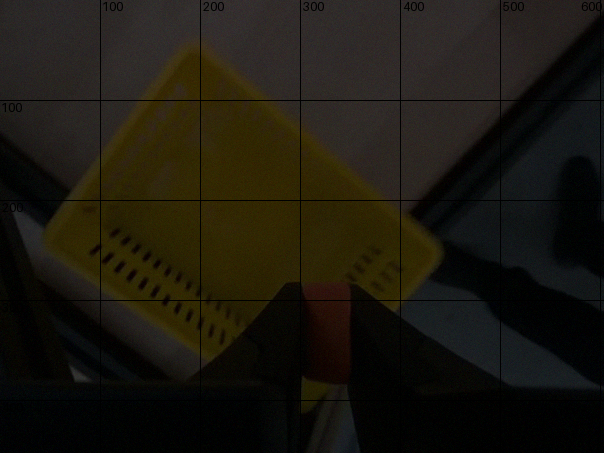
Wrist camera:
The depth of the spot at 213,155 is twenty-three centimetres.
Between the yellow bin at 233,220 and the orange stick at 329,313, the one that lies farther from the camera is the yellow bin.
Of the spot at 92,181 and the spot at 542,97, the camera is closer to the spot at 92,181.
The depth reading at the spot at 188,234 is twenty-four centimetres.
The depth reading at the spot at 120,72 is twenty-two centimetres.
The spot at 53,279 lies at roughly twenty-three centimetres from the camera.
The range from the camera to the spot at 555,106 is twenty-six centimetres.
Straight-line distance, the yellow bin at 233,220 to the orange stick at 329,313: sixteen centimetres.
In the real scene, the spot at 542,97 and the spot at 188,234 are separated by twenty-three centimetres, point to point.
